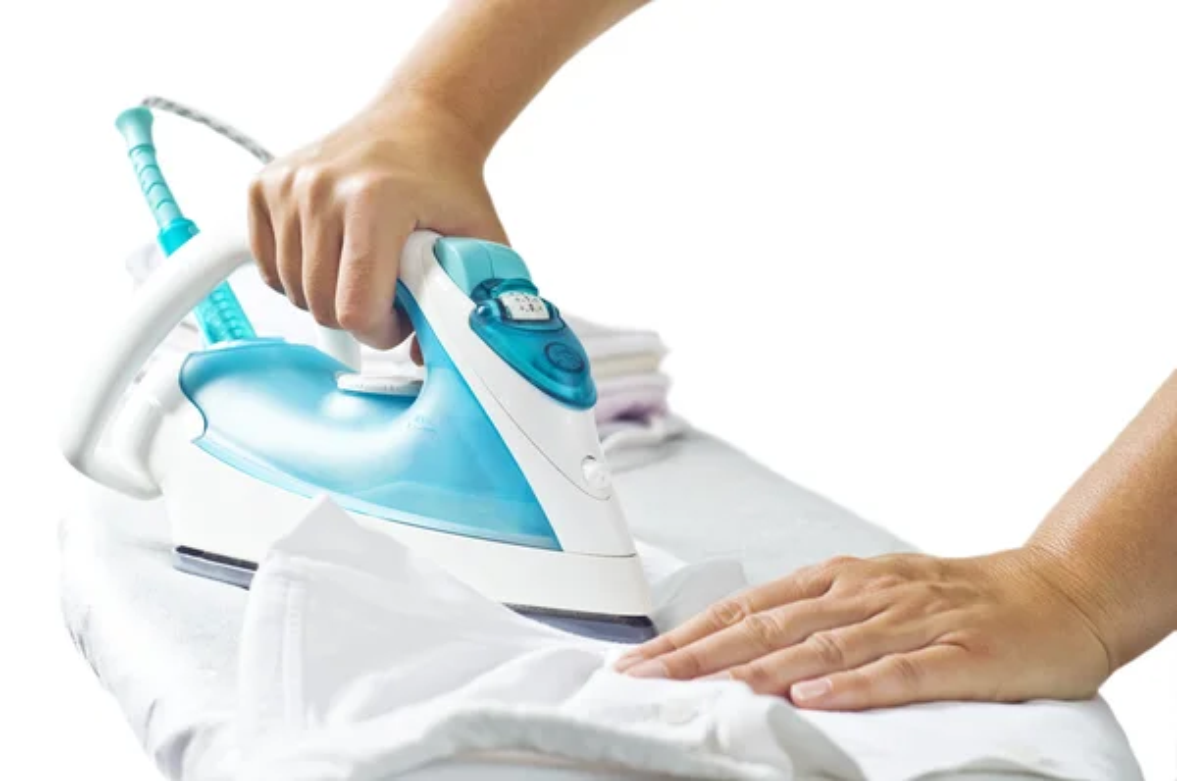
Q: Work out how far the blue and white iron at <363, 438> is from the camera's viewpoint.
A: ~1.130 m
Q: what depth is the iron soleplate at
A: ~1.066 m
Q: What's the depth of the surface at <240, 540> in this frame?
A: ~1.141 m
Q: I'd like the distance from the camera to the surface at <438, 271>.
A: ~1.089 m
Q: Depth of the surface at <597, 585> from the viewer?
A: ~1.057 m
Q: Depth to the surface at <377, 387>, please.
A: ~1.148 m
Q: What's the straight distance from the iron soleplate at <534, 613> over to the blue and white iron at <363, 438>?
A: ~0.127 m
Q: What's the 3D distance the surface at <597, 585> to the surface at <377, 387>?
A: ~0.161 m
